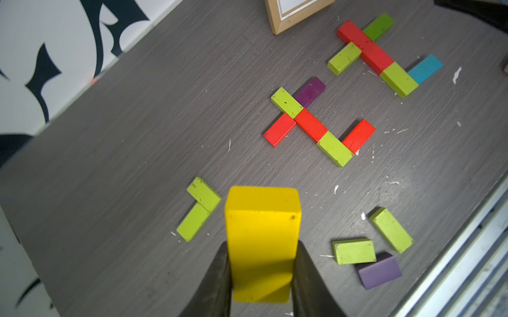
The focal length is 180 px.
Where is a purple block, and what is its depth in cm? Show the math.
Position in the image: (380, 272)
Edge pixels: (360, 279), (396, 262)
Size in the image = √((396 - 360)² + (279 - 262)²) = 40 px
Actual size ≈ 6.2 cm
Depth = focal length × actual size / size in the image = 180 × 6.2 / 40 = 27.9 cm
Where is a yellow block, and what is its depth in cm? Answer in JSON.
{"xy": [262, 210], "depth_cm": 6.7}
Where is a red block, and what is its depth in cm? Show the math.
Position in the image: (307, 122)
Edge pixels: (298, 113), (322, 136)
Size in the image = √((322 - 298)² + (136 - 113)²) = 33 px
Actual size ≈ 5.8 cm
Depth = focal length × actual size / size in the image = 180 × 5.8 / 33 = 31.6 cm
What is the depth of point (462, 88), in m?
0.33
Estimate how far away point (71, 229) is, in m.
0.36
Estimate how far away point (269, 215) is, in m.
0.07
